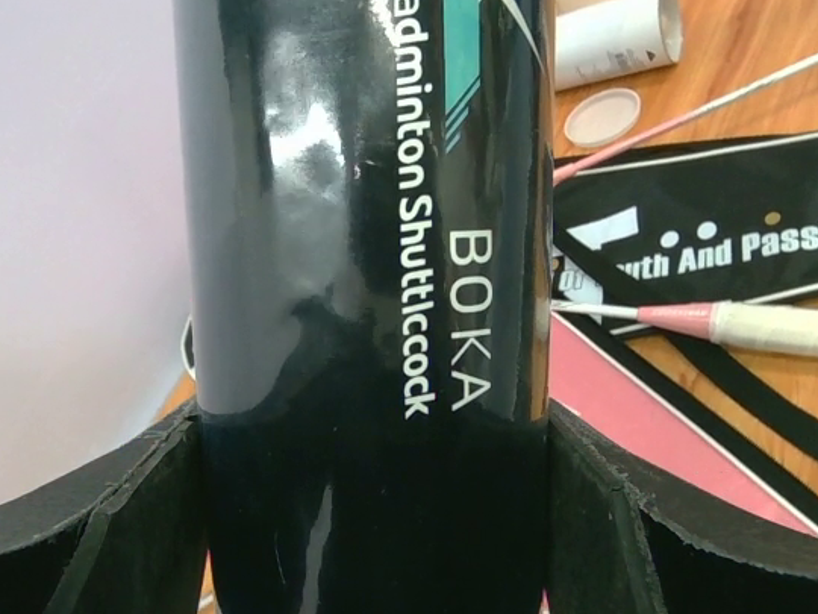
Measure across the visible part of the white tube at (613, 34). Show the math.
Actual span ≈ 6.3 cm
Edge pixels: (606, 2), (623, 74)
Apparent span = √((623 − 606)² + (74 − 2)²) = 74 px
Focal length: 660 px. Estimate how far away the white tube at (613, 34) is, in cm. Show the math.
Distance = focal length × actual span ÷ apparent span = 660 × 6.3 ÷ 74 = 56.2 cm
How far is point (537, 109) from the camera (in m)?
0.11
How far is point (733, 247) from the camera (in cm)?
40.9
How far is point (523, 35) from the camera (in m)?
0.10
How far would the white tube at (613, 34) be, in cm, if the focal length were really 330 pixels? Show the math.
Distance = focal length × actual span ÷ apparent span = 330 × 6.3 ÷ 74 = 28.1 cm
